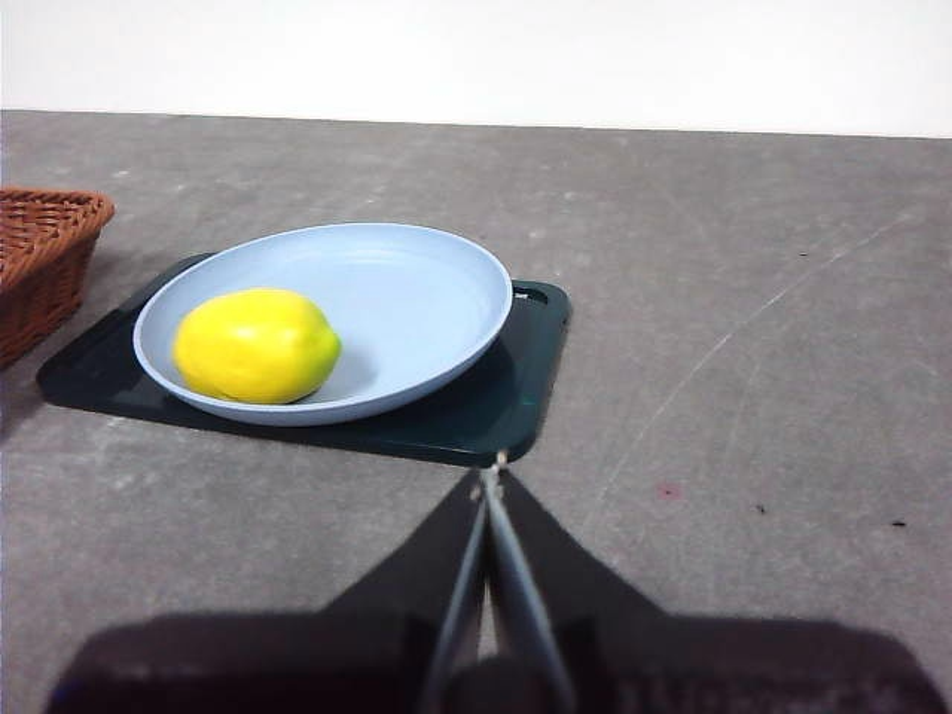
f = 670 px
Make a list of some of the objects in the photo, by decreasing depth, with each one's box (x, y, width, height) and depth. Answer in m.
1. light blue plate: [134, 223, 378, 202]; 0.397 m
2. brown wicker basket: [0, 187, 115, 182]; 0.369 m
3. dark green tray: [37, 254, 533, 212]; 0.330 m
4. yellow lemon: [173, 287, 168, 116]; 0.297 m

